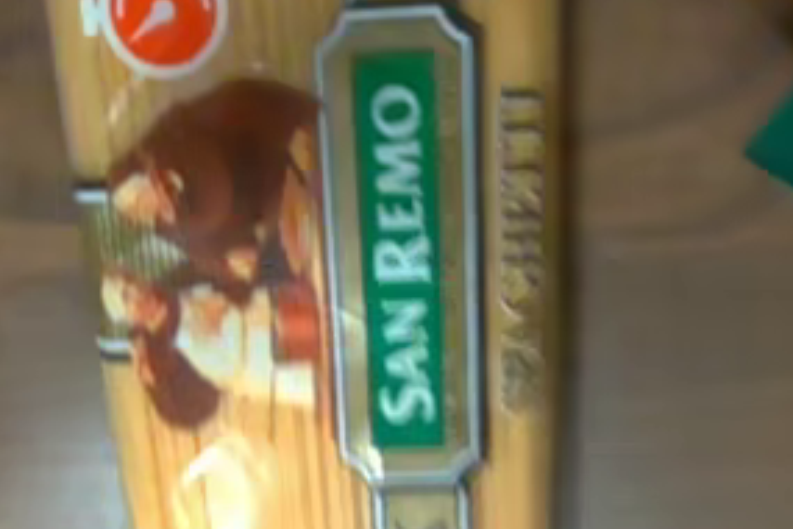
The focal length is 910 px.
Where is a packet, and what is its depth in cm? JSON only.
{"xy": [307, 43], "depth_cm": 14.0}
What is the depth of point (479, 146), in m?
0.144
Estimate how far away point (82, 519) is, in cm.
21.2
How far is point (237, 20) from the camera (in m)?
0.140
